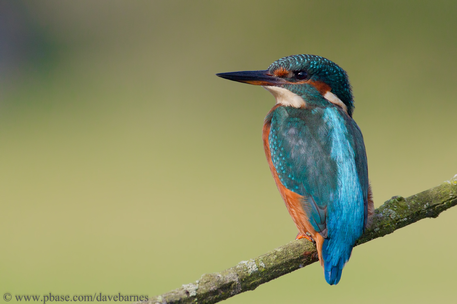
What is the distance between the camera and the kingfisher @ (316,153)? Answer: about 30.8 centimeters
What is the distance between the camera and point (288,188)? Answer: about 30.9 centimeters
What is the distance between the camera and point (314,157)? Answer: about 30.7 centimeters
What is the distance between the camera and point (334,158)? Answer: about 30.6 centimeters
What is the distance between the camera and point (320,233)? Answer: about 29.2 centimeters
